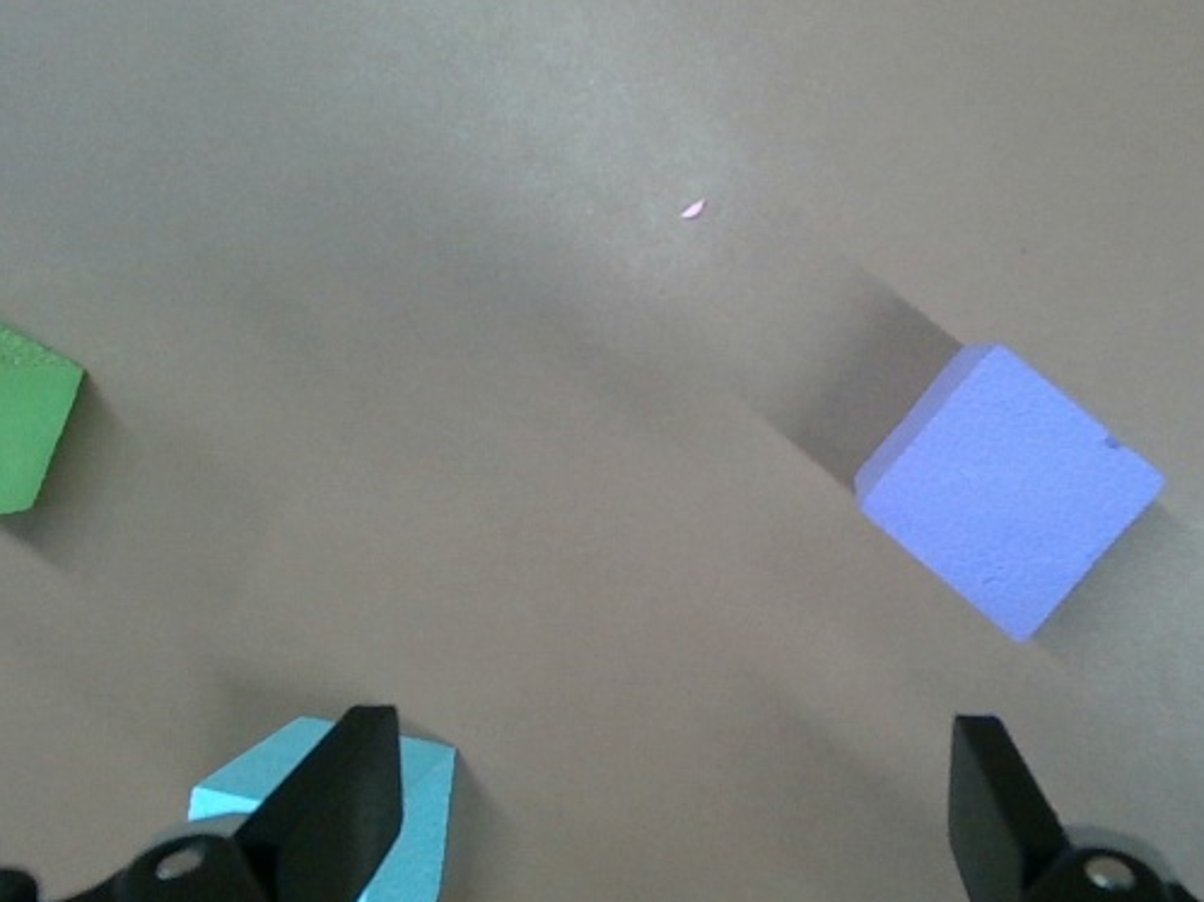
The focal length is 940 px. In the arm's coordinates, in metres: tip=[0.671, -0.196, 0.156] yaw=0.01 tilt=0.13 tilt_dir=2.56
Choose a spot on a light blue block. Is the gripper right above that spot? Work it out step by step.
Light blue block: pixel (1000, 481)
Spot straight below the gripper: (756, 578)
Error right in the image ≈ 0.073 m
Error up in the image ≈ 0.039 m
Image right, in the arm's axes = (cos(yaw), sin(yaw)) = (cos(0.01), sin(0.01)) = (1.000, 0.010)
Image up, in the arm's axes = (-sin(yaw), cos(yaw)) = (-0.010, 1.000)
Move = error right × image right + error up × image up = 0.073 × (1.000, 0.010) + 0.039 × (-0.010, 1.000) = (0.073, 0.040) m
New position = tip + move = (0.671, -0.196) + (0.073, 0.040) = (0.744, -0.156) m
Distance to move = √(0.073² + 0.040²) = 0.083 m
Lined up (within 0.02 m)? 0.083 ≥ 0.02, so no
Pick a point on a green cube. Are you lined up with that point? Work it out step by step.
Green cube: pixel (18, 387)
Spot straight below the gripper: (756, 578)
Error right in the image ≈ -0.259 m
Error up in the image ≈ 0.072 m
Image right, in the arm's axes = (cos(yaw), sin(yaw)) = (cos(0.01), sin(0.01)) = (1.000, 0.010)
Image up, in the arm's axes = (-sin(yaw), cos(yaw)) = (-0.010, 1.000)
Move = error right × image right + error up × image up = -0.259 × (1.000, 0.010) + 0.072 × (-0.010, 1.000) = (-0.260, 0.069) m
New position = tip + move = (0.671, -0.196) + (-0.260, 0.069) = (0.411, -0.127) m
Distance to move = √((-0.260)² + 0.069²) = 0.269 m
Lined up (within 0.02 m)? 0.269 ≥ 0.02, so no
